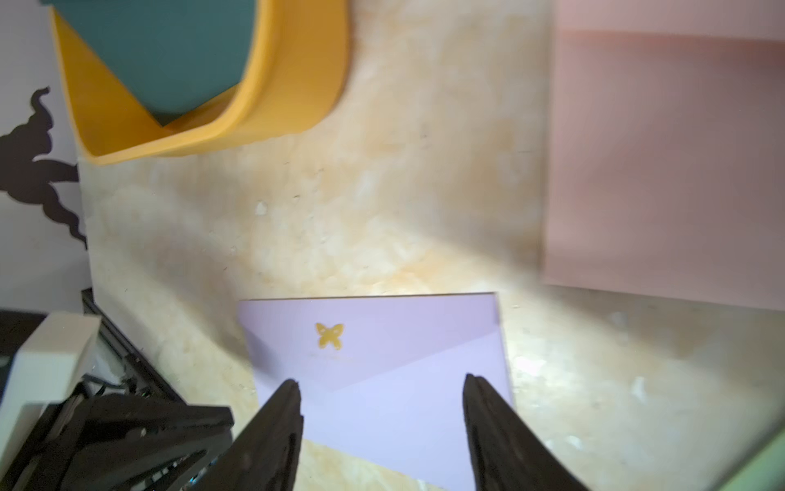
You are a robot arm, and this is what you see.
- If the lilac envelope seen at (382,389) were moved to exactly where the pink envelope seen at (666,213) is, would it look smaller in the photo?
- no
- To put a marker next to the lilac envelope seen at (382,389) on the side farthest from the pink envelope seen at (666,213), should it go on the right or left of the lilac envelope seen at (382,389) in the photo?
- left
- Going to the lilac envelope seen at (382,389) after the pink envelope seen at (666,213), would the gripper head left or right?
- left
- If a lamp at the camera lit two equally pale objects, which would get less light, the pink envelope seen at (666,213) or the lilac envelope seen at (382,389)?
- the lilac envelope
